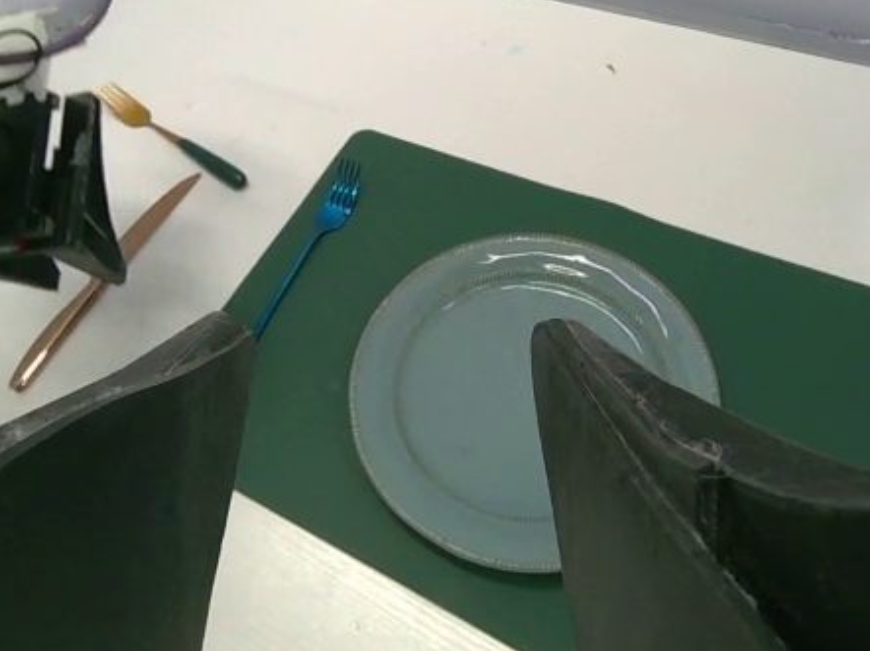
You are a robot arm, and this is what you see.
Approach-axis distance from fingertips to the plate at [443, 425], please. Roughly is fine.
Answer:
0.14 m.
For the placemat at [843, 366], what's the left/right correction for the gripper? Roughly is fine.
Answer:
Right: 0.27 m.
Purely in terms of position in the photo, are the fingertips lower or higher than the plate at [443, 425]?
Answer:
Higher.
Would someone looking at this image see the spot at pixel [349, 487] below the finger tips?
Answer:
Yes.
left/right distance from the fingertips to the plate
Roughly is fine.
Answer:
Right: 0.03 m.
